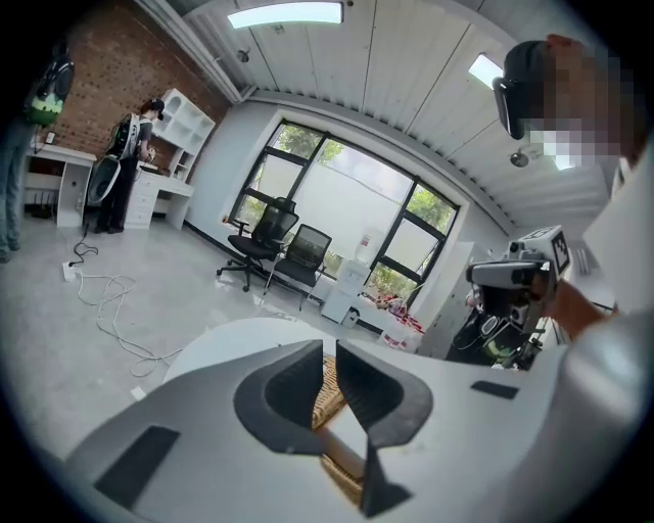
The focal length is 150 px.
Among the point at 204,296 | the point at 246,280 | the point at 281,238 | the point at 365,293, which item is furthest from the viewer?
the point at 365,293

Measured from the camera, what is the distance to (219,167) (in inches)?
82.47

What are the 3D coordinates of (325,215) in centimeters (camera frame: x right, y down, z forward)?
(-5.6, -79.1, 244.9)

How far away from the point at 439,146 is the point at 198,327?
11.257 feet

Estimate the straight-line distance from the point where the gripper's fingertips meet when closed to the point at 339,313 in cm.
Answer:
198.5

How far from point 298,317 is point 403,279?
1834mm

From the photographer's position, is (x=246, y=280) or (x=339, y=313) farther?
(x=339, y=313)

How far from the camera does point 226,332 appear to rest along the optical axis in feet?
0.947

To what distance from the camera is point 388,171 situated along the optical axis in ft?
7.589

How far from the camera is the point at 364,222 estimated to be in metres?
2.432

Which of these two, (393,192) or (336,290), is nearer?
(336,290)

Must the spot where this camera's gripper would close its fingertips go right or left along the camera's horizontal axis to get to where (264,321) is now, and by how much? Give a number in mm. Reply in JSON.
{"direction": "left", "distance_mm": 185}

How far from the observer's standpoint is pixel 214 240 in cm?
223.9

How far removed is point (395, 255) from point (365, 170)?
1.540 meters

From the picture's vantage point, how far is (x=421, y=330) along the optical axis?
1.776 meters

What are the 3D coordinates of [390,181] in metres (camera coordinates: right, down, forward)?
(1.042, -1.390, 2.331)

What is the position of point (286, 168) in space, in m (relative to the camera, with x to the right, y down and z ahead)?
(-0.734, -1.664, 2.393)

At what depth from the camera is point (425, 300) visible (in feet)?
7.080

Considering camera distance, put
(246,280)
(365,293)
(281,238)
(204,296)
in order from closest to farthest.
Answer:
(204,296), (246,280), (281,238), (365,293)

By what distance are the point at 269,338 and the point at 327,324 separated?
1636 millimetres

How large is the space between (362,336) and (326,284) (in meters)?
0.878

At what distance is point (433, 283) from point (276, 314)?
2.295 meters

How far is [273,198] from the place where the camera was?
2.427 m

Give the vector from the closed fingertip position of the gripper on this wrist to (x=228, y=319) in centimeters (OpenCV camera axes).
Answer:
(-84.0, 40.8, 100.4)

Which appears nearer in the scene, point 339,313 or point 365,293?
point 339,313

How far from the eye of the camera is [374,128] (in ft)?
5.959

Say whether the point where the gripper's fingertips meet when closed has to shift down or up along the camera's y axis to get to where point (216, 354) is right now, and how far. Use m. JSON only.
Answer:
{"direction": "down", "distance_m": 0.118}
